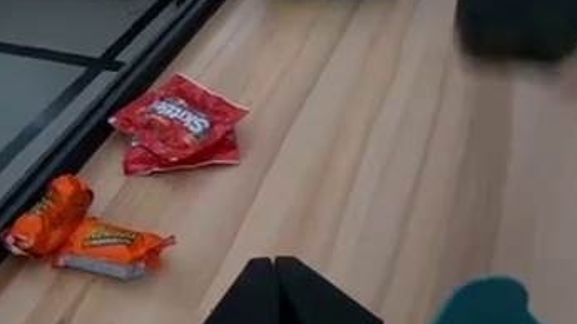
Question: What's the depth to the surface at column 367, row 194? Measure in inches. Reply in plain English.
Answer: About 13.8 inches.

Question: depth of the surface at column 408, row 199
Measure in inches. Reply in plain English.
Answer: 13.7 inches or so.

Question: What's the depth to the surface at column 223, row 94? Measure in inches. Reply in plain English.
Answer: About 17.3 inches from the camera.

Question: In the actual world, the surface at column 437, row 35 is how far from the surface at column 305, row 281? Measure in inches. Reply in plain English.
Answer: ~16.9 inches

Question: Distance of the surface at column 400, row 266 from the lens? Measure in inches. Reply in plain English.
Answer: Looks like 12.2 inches.

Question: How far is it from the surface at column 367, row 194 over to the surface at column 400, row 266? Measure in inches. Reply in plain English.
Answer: They're about 2.3 inches apart.

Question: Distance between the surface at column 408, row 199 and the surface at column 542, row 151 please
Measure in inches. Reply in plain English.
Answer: Close to 3.9 inches.

